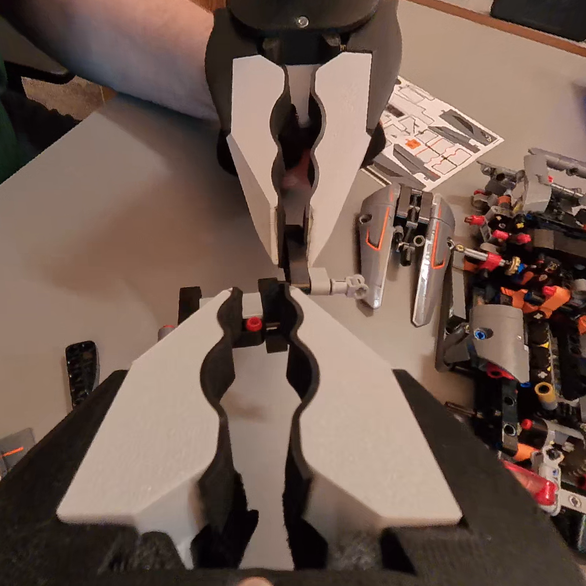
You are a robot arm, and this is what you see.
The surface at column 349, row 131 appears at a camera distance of 0.185 metres.
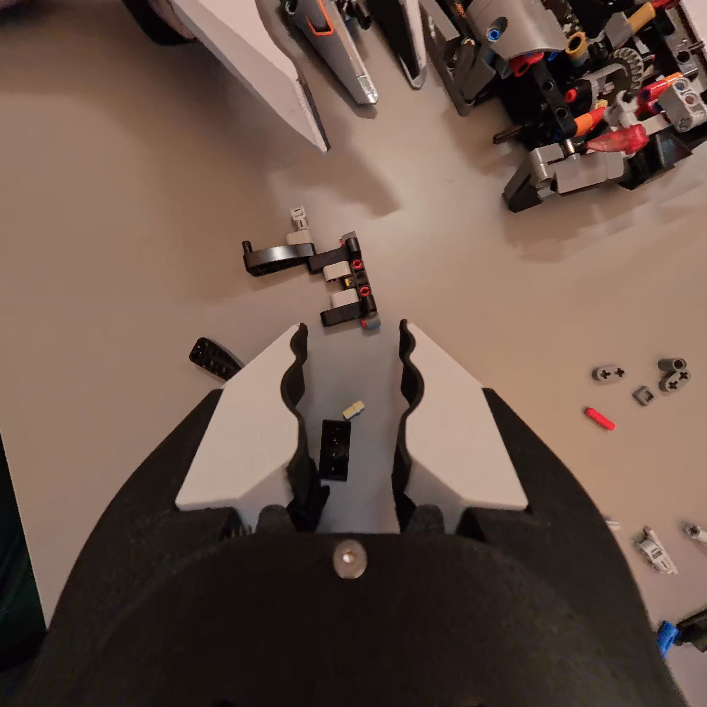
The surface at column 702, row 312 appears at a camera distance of 0.165 metres.
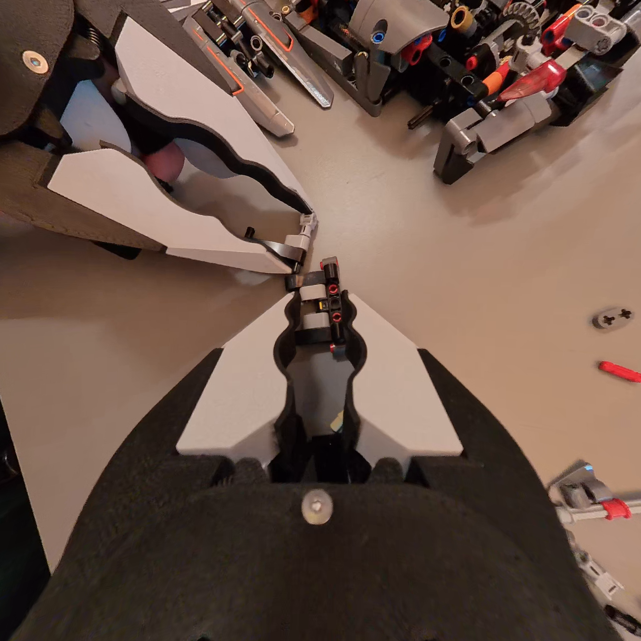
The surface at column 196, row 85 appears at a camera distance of 0.113 metres.
